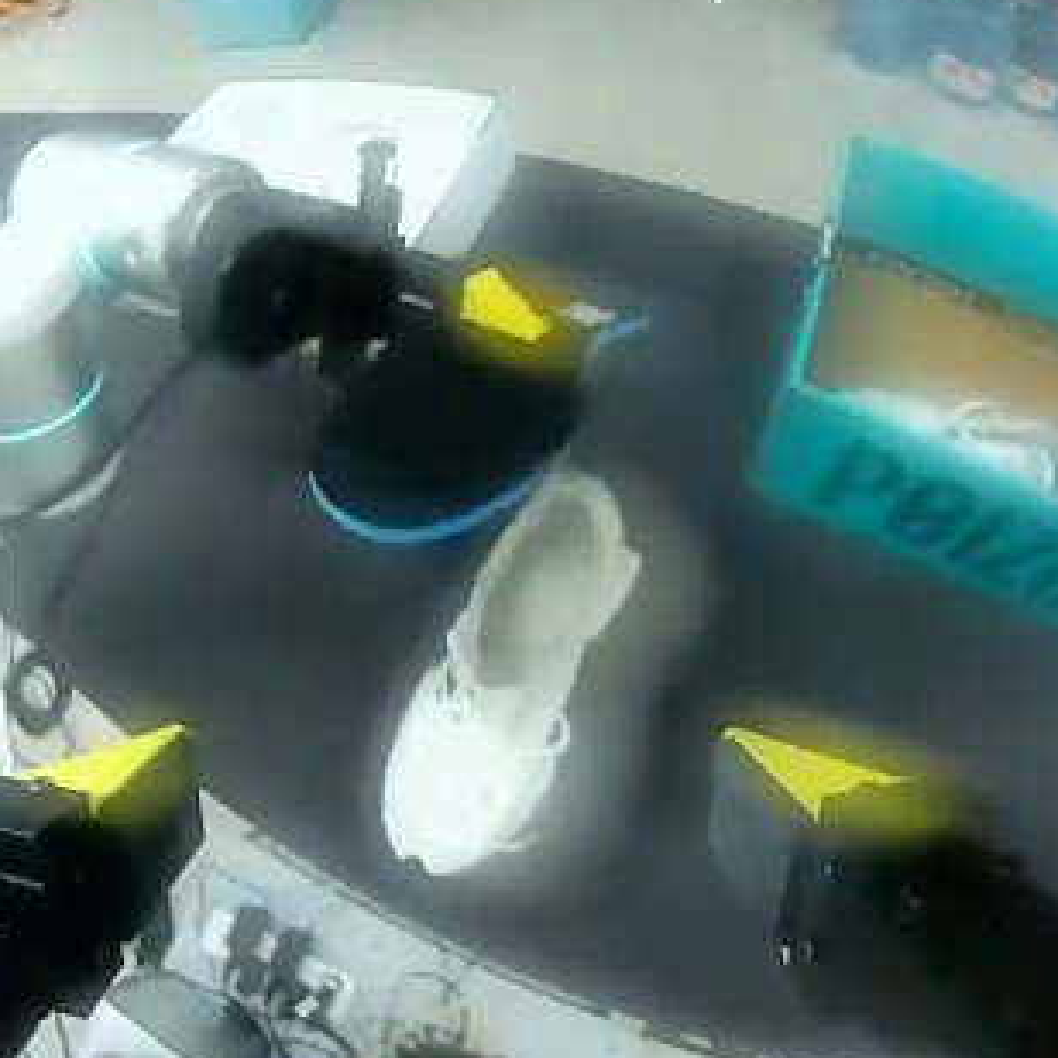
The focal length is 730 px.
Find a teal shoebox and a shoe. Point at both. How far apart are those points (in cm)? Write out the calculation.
Teal shoebox: pixel (956, 297), depth ≈ 57.1 cm
Shoe: pixel (482, 729), depth ≈ 42.1 cm
Gap across the image ≈ 57.0 cm
Depth gap = 57.1 - 42.1 = 15.0 cm
Straight-line distance = √(gap across the image² + depth gap²) = √(57.0² + 15.0²) = 58.9 cm
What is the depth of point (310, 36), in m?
2.36
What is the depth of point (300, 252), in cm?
32.1
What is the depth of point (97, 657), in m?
0.58
